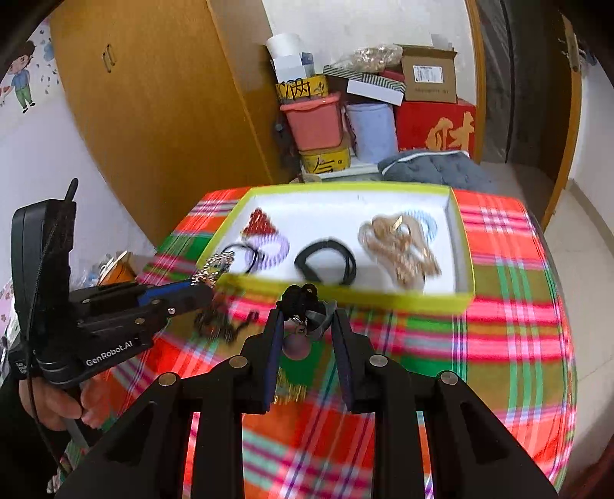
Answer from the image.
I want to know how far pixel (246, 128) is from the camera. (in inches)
About 24.0 in.

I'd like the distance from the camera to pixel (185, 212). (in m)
About 0.895 m.

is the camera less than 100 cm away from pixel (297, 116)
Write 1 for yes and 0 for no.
1

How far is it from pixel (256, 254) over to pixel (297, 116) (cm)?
About 72.2 cm.

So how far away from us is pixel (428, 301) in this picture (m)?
About 0.167 m.

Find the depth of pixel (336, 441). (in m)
About 0.133 m.

